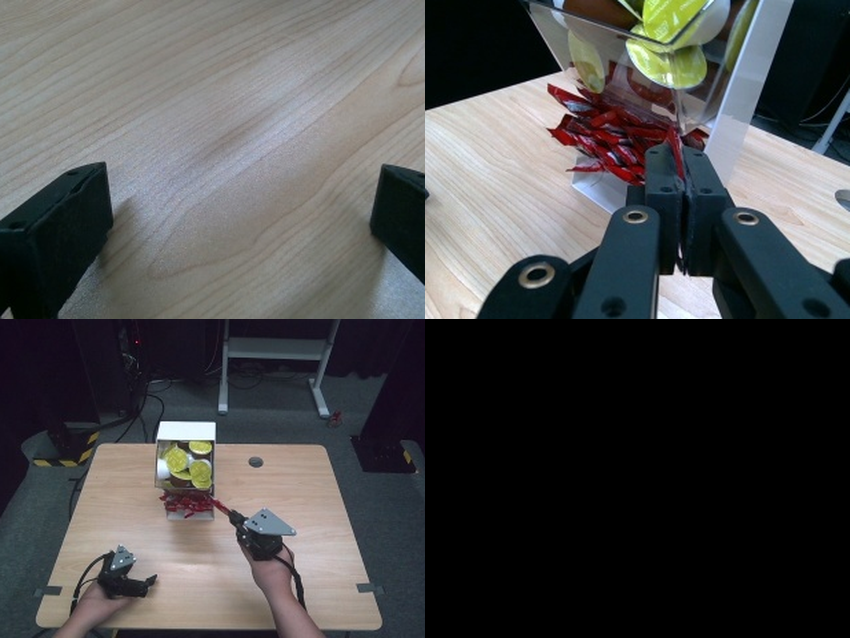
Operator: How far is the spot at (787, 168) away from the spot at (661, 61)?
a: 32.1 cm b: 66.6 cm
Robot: a: 32.1 cm
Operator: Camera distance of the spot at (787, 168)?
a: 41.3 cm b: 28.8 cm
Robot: a: 41.3 cm
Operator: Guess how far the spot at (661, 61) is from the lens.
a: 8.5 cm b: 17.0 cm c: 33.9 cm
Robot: b: 17.0 cm
